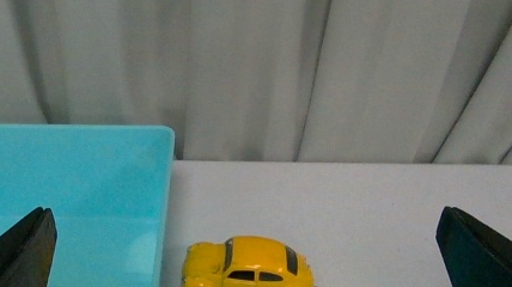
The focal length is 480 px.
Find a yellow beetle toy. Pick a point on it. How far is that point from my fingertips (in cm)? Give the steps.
Where the fingertips would meet: pixel (237, 211), depth ≈ 10.2 cm
Yellow beetle toy: pixel (248, 269), depth ≈ 36.4 cm
Ahead = object depth - fingertip depth = 36.4 - 10.2 = 26.2 cm
Right of the fingertips ≈ 3.1 cm
Down from the fingertips ≈ 10.0 cm
Distance = sqrt(ahead^2 + right^2 + down^2) = sqrt(26.2^2 + 3.1^2 + 10.0^2) = 28.2 cm
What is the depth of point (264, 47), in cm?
45.4
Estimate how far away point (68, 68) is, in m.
0.471
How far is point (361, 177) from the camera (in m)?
0.520
